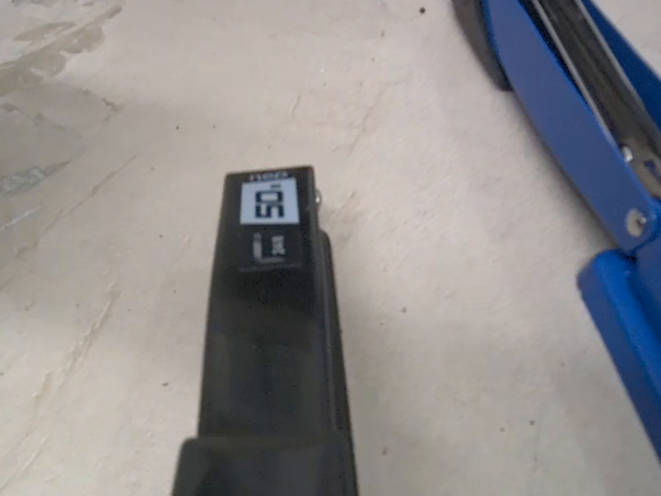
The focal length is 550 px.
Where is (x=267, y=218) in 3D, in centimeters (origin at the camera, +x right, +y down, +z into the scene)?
(-1.5, -0.6, 12.7)

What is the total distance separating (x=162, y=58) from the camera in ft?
0.790

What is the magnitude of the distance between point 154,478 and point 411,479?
0.063 m

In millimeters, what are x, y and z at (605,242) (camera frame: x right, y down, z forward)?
(75, 0, 171)

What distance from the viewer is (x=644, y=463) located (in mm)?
132

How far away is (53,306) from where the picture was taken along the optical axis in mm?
162

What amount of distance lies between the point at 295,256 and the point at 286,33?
15.5 cm

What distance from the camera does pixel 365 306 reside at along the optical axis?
160mm

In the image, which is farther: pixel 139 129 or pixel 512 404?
pixel 139 129

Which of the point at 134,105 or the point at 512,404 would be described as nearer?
the point at 512,404

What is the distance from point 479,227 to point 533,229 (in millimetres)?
15

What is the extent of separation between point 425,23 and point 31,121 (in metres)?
0.162

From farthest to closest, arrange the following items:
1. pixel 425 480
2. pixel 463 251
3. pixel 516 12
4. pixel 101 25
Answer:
pixel 101 25 > pixel 516 12 > pixel 463 251 > pixel 425 480

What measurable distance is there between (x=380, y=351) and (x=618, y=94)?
90 mm

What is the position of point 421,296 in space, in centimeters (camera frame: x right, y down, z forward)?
(2.4, 1.4, 16.1)

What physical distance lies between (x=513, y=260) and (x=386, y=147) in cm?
5.7

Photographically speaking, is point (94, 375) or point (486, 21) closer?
point (94, 375)

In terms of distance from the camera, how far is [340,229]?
178mm

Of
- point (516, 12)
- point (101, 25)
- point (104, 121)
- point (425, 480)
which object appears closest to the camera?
point (425, 480)

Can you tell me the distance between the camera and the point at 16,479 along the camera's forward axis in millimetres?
128

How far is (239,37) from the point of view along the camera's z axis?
0.247 meters

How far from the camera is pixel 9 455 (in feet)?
0.433

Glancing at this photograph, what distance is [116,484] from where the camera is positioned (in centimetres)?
12.7
